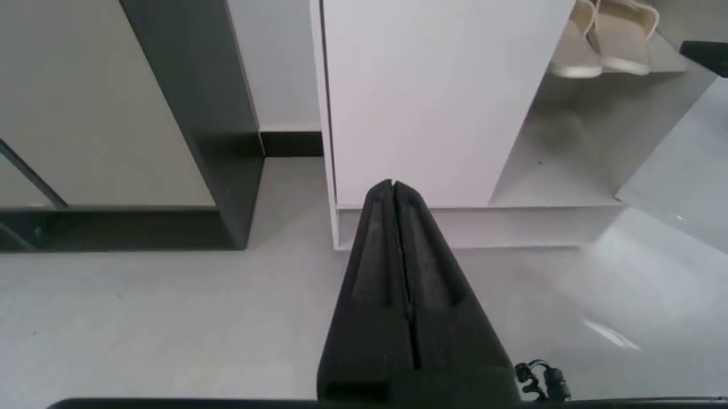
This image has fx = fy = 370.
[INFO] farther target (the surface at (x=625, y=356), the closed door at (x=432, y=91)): The surface at (x=625, y=356).
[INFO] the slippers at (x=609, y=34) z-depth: 540 mm.
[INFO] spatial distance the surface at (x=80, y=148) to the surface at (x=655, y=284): 1060 mm.
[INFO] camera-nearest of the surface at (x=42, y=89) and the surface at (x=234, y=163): The surface at (x=42, y=89).
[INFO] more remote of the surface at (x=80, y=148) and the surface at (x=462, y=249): The surface at (x=462, y=249).
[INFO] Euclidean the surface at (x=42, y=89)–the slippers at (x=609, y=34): 776 mm.
